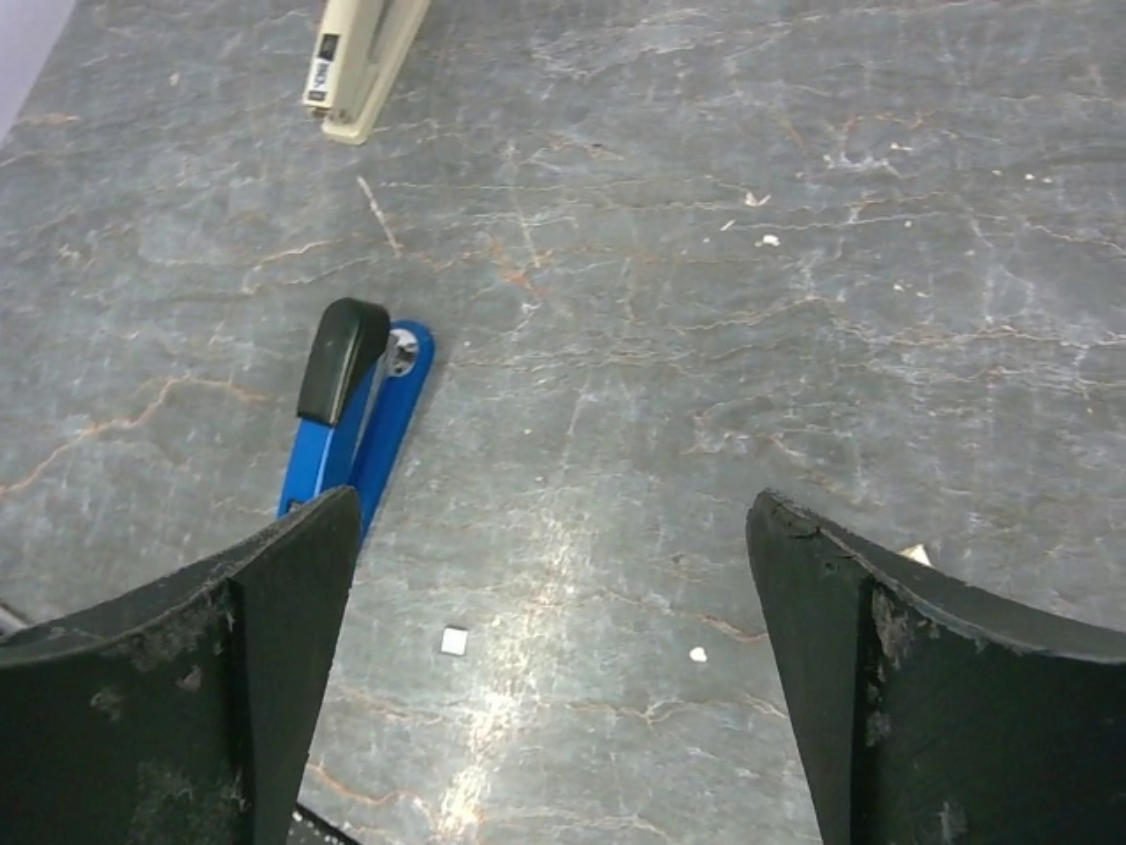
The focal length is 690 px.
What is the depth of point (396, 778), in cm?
33.6
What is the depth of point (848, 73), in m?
0.354
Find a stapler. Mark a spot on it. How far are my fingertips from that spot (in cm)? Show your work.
Where the fingertips would meet: pixel (550, 506), depth ≈ 14.9 cm
Stapler: pixel (365, 36), depth ≈ 41.5 cm
Ahead = object depth - fingertip depth = 41.5 - 14.9 = 26.6 cm
Right of the fingertips ≈ -11.6 cm
Down from the fingertips ≈ -25.3 cm
Distance = √(ahead² + right² + down²) = √(26.6² + (-11.6)² + (-25.3)²) = 38.5 cm
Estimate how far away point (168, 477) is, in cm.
42.0
